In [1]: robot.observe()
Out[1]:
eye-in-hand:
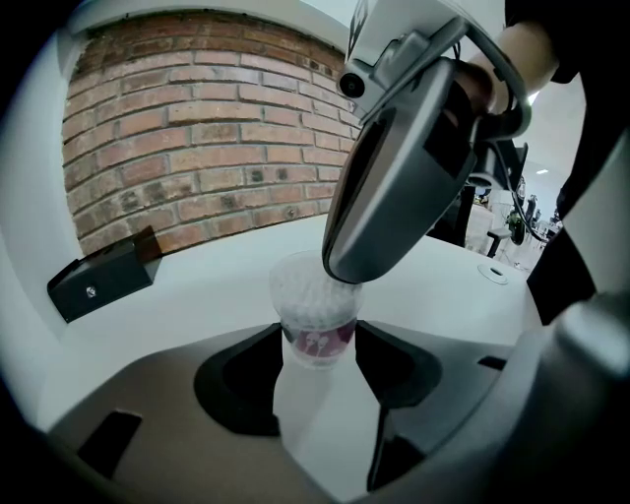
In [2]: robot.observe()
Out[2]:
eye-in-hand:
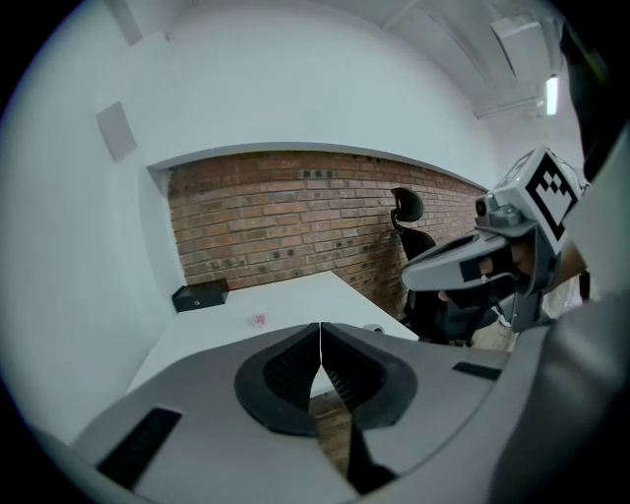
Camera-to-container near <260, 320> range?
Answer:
42.4 centimetres
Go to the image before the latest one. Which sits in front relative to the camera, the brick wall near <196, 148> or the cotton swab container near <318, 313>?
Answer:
The cotton swab container
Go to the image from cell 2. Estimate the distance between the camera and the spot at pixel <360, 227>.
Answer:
89.9 centimetres
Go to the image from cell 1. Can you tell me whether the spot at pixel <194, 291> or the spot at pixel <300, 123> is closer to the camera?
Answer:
The spot at pixel <194, 291>
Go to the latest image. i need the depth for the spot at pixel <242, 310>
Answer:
53.4 centimetres
